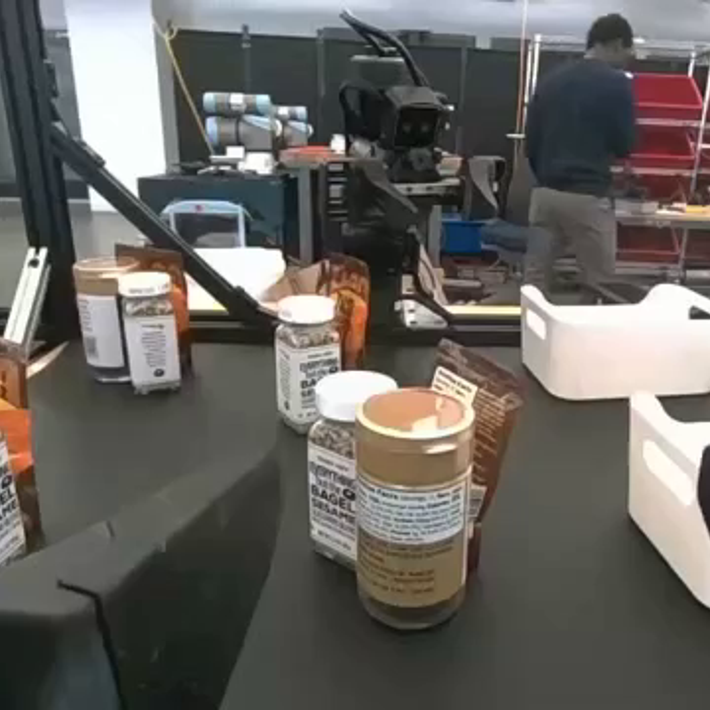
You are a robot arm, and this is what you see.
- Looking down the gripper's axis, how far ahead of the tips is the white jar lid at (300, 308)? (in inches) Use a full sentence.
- Moving straight along its axis, the tool tip reaches the level of the white jar lid at (300, 308) after 15.5 inches.
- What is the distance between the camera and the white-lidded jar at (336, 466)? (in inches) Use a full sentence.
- From the lens, the white-lidded jar at (336, 466) is about 13.8 inches away.
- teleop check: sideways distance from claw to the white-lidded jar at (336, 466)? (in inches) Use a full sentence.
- The sideways correction needed to align the end effector with the white-lidded jar at (336, 466) is 2.6 inches left.
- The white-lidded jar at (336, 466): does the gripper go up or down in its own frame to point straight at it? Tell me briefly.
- Move down.
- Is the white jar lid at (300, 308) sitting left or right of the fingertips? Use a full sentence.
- To line up with the white jar lid at (300, 308), the gripper must shift left.
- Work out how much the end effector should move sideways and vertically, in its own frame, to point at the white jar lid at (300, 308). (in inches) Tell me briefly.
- Move the gripper 4.7 inches left and 3.4 inches down.
